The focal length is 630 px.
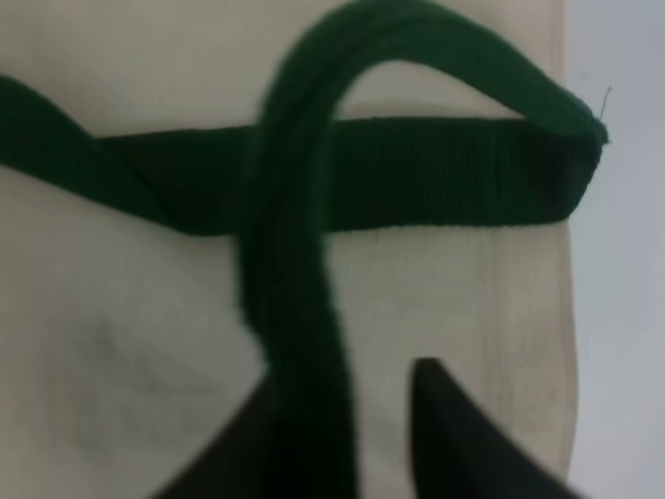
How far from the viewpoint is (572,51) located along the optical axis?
12.33 inches

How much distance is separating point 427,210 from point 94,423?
176mm

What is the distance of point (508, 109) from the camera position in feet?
0.994

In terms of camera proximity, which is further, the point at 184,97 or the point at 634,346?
the point at 634,346

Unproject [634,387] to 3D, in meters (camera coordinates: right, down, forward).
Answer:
(0.164, 0.077, 0.345)

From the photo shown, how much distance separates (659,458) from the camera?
35.4 centimetres

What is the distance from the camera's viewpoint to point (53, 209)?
263 mm

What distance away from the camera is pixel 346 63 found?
0.922 feet

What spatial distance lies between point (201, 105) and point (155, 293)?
8.4 centimetres

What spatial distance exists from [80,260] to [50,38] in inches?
3.55

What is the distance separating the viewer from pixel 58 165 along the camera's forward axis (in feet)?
0.851

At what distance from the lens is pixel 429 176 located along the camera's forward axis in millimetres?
294

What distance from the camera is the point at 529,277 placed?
12.46 inches

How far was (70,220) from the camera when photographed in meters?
0.265

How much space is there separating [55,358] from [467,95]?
218mm

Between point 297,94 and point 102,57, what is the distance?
0.081m

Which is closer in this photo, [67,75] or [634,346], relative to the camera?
[67,75]

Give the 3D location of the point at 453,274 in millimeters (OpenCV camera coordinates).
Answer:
(59, 14, 305)

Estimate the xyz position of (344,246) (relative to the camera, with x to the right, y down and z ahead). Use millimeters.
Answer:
(6, 1, 291)

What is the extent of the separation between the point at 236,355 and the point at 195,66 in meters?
0.128
